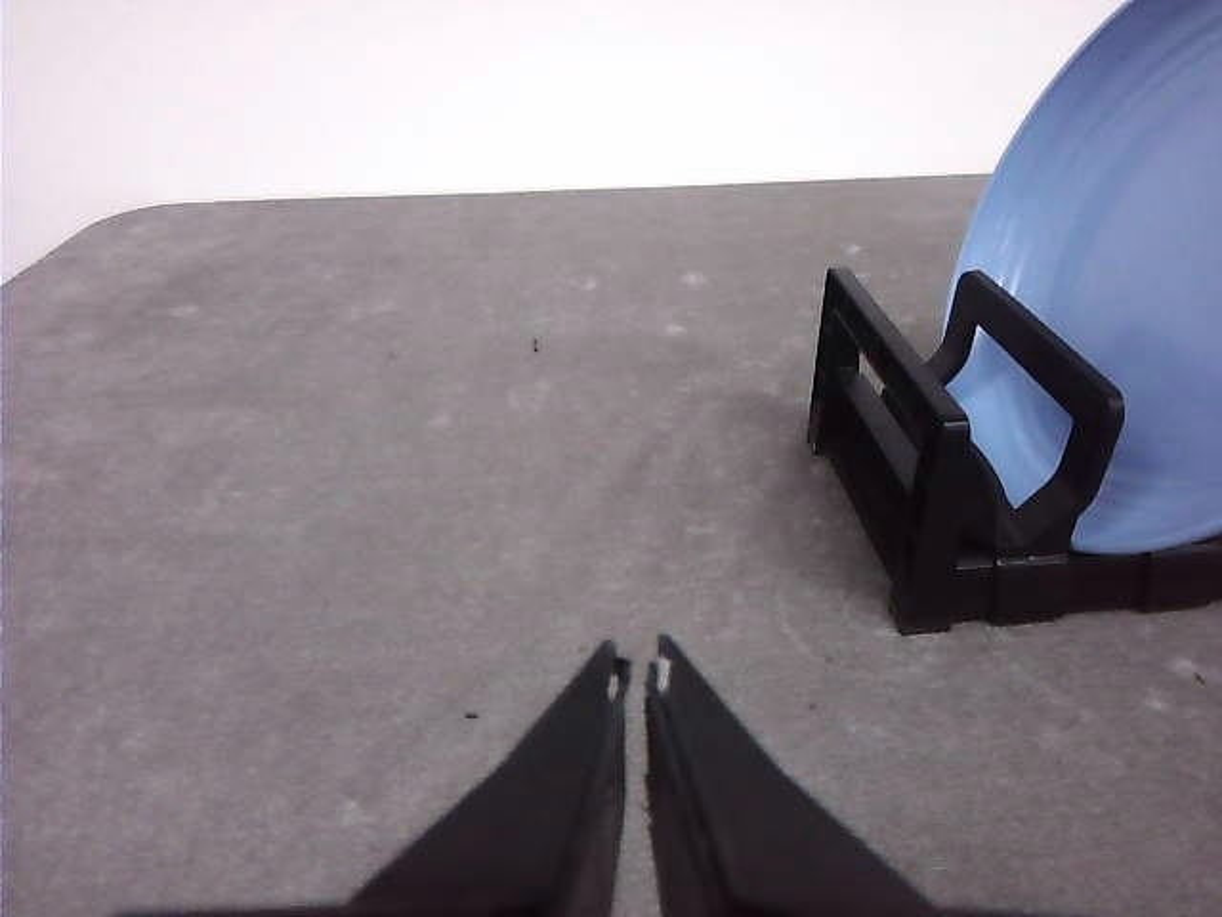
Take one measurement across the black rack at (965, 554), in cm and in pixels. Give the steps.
Real size ≈ 12.2 cm
Opposite edges: (994, 283), (1027, 621)
Size in pixels = √((1027 − 994)² + (621 − 283)²) = 340 px
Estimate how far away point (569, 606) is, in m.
0.297
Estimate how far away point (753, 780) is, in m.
0.085
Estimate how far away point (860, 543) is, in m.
0.322
